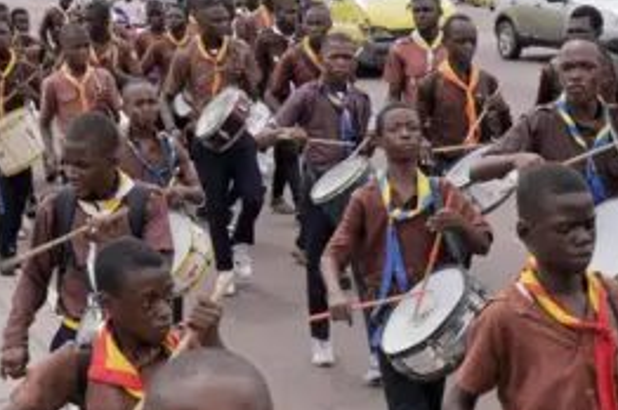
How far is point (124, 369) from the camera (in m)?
4.883
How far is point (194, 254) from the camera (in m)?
7.668
